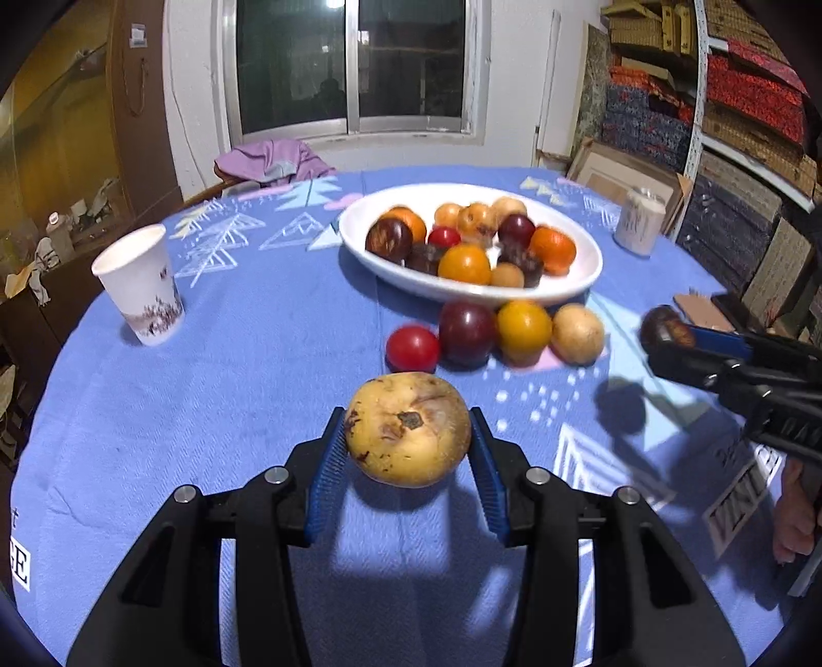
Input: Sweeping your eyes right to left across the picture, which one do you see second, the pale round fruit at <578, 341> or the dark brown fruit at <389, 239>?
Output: The dark brown fruit
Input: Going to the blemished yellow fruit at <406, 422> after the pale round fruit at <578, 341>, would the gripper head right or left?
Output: Left
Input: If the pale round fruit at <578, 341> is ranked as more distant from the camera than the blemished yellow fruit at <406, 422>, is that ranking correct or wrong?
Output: Correct
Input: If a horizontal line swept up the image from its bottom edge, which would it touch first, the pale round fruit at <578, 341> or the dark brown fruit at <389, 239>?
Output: The pale round fruit
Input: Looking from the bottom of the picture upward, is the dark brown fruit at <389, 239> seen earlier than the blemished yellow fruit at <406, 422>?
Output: No
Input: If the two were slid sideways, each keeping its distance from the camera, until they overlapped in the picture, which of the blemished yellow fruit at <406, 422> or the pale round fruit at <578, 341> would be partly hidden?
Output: The pale round fruit
